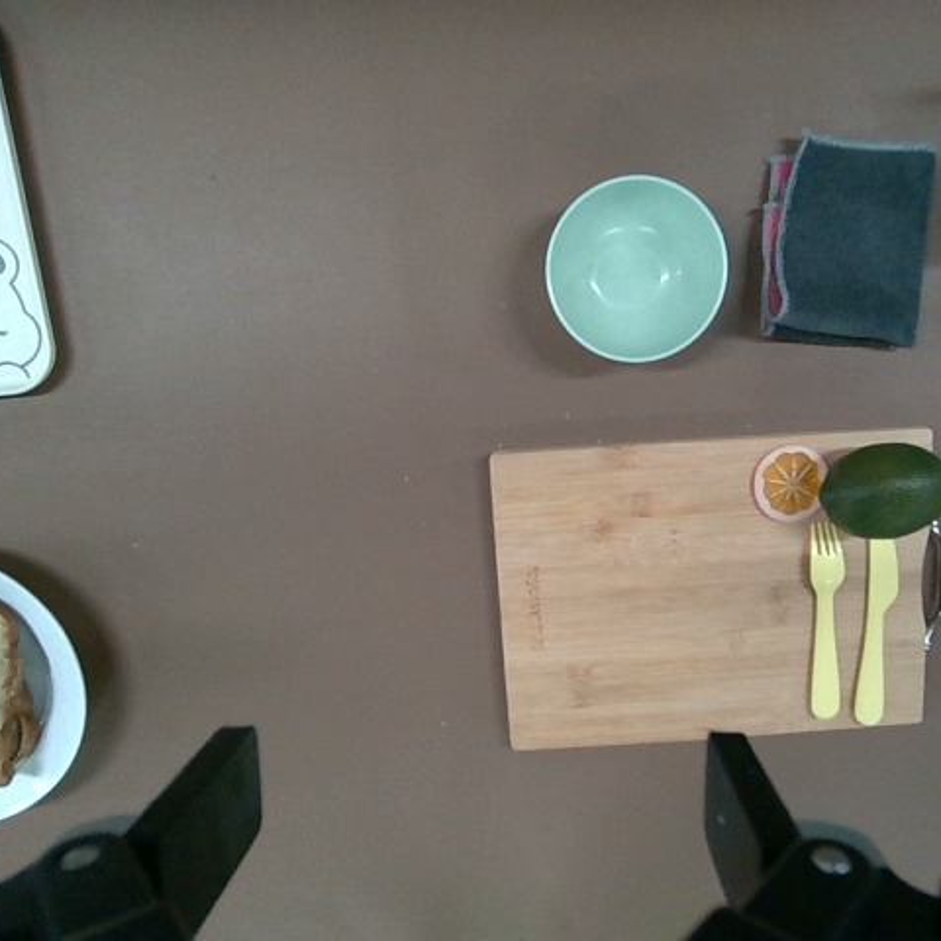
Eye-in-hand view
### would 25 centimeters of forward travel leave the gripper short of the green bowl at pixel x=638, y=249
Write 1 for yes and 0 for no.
1

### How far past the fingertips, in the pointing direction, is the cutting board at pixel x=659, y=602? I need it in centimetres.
40.8 centimeters

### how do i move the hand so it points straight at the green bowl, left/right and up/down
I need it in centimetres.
right 8.3 centimeters, then up 17.3 centimeters

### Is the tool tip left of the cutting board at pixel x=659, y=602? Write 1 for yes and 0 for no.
1

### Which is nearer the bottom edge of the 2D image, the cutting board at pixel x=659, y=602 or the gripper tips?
the gripper tips

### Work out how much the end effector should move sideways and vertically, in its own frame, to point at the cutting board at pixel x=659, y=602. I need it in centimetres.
right 10.6 centimeters, then down 8.7 centimeters

